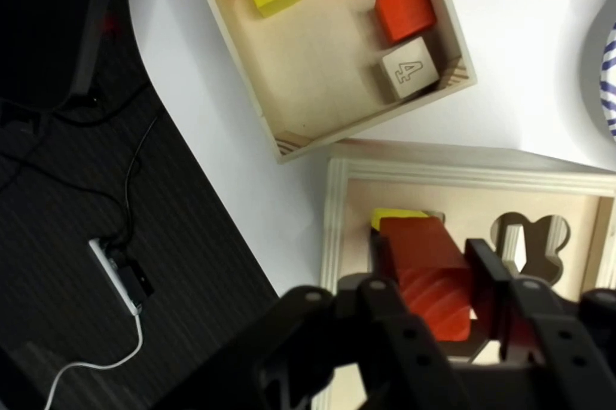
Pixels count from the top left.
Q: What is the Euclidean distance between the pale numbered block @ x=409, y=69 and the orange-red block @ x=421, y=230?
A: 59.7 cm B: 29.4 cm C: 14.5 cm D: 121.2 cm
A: C
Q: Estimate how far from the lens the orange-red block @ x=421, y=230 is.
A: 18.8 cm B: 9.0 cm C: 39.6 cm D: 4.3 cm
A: A
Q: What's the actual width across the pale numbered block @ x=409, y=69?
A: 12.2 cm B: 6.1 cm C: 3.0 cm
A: C
